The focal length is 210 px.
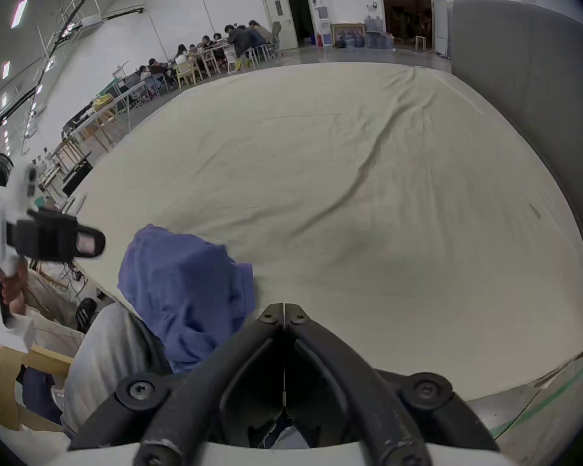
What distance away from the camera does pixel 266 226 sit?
1.084 feet

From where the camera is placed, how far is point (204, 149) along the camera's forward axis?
524 mm

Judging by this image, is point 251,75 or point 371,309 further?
point 251,75

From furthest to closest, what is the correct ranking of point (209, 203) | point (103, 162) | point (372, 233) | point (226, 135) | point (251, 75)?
point (251, 75), point (103, 162), point (226, 135), point (209, 203), point (372, 233)

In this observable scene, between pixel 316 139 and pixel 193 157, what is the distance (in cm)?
34.2

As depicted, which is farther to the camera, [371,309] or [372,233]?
[372,233]

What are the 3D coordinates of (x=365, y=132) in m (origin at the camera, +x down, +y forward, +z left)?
(-0.240, 0.440, -0.181)

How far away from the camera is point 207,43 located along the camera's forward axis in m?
3.583

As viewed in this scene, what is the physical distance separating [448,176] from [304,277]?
0.339 meters

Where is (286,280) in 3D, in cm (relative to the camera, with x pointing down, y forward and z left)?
(6.4, 27.7, 0.6)

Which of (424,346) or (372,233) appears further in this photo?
(372,233)

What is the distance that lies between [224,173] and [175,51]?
889.2 centimetres

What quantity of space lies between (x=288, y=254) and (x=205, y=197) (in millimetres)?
226

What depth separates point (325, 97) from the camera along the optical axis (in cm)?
59.7

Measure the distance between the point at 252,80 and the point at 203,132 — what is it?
2.009ft

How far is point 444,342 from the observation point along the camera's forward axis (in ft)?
0.610

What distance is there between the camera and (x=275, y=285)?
274mm

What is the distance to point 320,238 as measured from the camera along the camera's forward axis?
0.303 meters

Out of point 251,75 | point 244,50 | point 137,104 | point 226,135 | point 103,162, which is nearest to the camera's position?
point 226,135

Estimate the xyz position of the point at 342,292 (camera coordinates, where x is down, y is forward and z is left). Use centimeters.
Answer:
(7.7, 25.4, -6.5)

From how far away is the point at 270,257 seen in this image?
11.77 inches

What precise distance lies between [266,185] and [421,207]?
282mm

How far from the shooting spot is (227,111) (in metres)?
0.681
